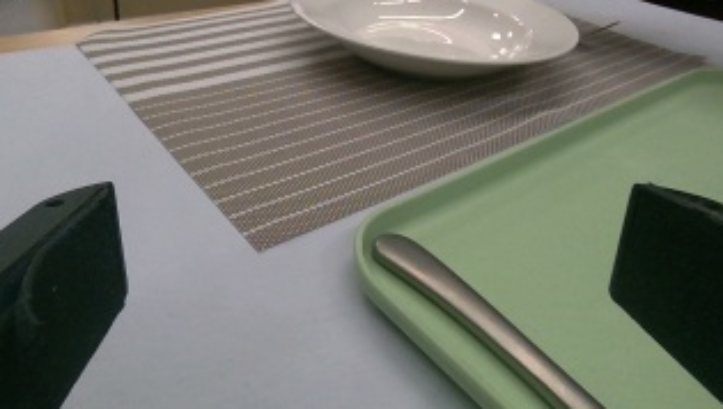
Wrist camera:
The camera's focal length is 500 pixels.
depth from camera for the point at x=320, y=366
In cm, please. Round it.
16 cm
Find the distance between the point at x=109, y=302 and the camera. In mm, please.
80 mm
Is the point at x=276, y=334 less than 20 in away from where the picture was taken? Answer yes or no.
yes
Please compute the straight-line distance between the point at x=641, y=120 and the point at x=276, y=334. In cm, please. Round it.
28 cm
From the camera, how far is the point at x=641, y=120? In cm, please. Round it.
33 cm
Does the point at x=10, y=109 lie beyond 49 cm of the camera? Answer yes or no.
no
